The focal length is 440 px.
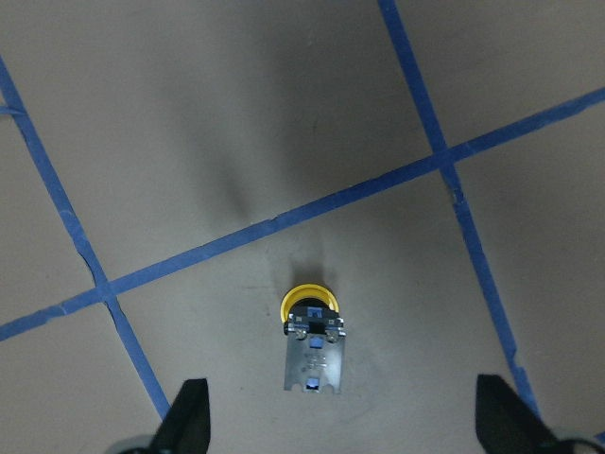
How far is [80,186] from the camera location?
0.265 meters

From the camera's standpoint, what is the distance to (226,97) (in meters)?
0.260

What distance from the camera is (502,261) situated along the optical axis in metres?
0.288

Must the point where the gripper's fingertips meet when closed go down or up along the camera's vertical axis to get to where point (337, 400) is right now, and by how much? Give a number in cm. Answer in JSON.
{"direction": "down", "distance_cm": 6.1}

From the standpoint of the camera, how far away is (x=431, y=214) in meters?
0.279

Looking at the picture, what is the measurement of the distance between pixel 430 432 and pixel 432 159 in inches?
7.50

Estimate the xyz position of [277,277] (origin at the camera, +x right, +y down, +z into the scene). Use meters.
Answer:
(-0.019, 0.033, 0.281)

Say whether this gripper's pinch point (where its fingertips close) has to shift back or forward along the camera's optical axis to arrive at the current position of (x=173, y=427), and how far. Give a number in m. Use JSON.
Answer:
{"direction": "back", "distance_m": 0.046}

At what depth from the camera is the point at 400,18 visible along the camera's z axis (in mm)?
258

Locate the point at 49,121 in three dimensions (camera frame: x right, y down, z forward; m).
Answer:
(-0.152, -0.062, 0.257)

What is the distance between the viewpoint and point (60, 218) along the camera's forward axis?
268mm

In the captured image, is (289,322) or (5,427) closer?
(289,322)

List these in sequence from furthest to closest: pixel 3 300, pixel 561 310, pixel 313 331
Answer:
pixel 561 310 → pixel 3 300 → pixel 313 331

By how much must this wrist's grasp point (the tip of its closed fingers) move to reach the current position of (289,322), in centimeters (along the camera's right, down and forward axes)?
(-2.2, -0.1, 10.1)

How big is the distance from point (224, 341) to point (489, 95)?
229 mm

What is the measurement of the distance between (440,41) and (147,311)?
247mm

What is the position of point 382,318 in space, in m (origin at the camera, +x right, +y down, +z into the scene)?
(0.050, 0.061, 0.290)

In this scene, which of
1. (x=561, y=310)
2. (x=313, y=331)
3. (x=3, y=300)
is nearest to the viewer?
(x=313, y=331)

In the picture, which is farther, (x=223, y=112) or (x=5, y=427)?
(x=5, y=427)

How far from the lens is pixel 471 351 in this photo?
0.298 m

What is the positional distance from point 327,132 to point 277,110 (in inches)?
1.30

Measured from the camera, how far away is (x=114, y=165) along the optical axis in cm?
26.4

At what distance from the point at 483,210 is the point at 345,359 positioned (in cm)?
13.4

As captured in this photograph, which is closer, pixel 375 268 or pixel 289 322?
pixel 289 322

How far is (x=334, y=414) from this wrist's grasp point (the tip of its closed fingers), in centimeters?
15.7

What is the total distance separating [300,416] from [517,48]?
275 mm

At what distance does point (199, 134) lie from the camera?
0.263m
